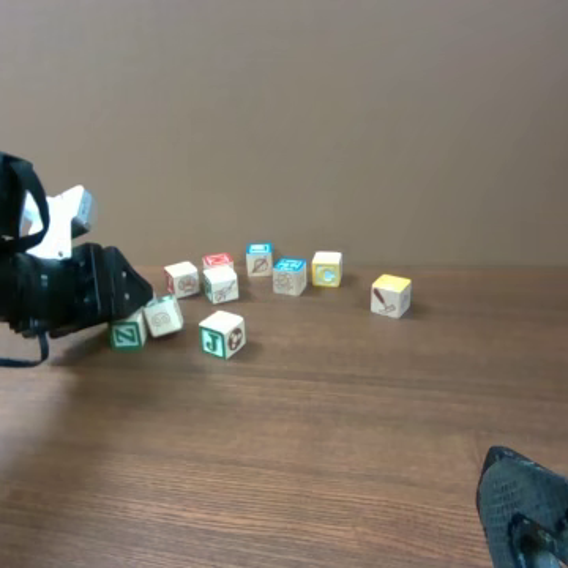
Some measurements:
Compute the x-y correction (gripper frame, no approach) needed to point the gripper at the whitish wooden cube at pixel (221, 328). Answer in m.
left: 0.012, then down: 0.156
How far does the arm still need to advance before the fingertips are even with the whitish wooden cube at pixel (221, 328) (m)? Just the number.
0.327
